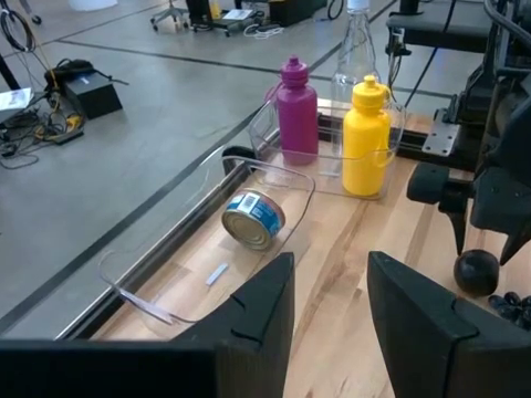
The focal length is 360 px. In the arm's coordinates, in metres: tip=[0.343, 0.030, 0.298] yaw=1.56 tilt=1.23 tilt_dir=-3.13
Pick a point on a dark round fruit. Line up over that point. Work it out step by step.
Dark round fruit: pixel (476, 271)
Where the gripper would land: below the image
Gap right in the image ≈ 0.188 m
Gap up in the image ≈ 0.208 m
Image right, in the arm's axes = (cos(yaw), sin(yaw)) = (cos(1.56), sin(1.56)) = (0.011, 1.000)
Image up, in the arm's axes = (-sin(yaw), cos(yaw)) = (-1.000, 0.011)
Move = gap right * image right + gap up * image up = 0.188 * (0.011, 1.000) + 0.208 * (-1.000, 0.011) = (-0.206, 0.190) m
Target = tip + move = (0.343, 0.030) + (-0.206, 0.190) = (0.137, 0.220) m
Distance to move = sqrt((-0.206)^2 + 0.190^2) = 0.280 m
Lined up to begin with (within 0.02 m)? 0.280 >= 0.02, so no
